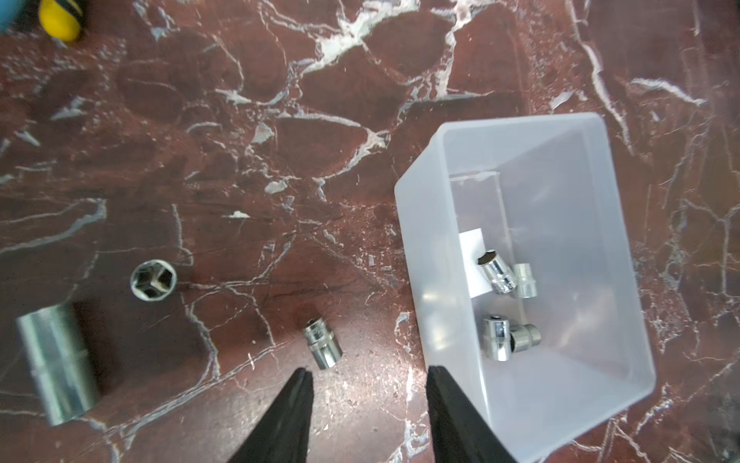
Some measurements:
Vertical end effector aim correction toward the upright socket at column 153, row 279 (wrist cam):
up
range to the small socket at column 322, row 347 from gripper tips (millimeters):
73
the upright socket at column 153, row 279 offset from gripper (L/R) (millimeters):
100 to the left
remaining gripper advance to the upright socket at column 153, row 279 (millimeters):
36
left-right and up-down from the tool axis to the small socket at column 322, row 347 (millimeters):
28 to the left, 45 down
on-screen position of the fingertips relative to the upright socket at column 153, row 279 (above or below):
below
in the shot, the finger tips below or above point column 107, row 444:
above
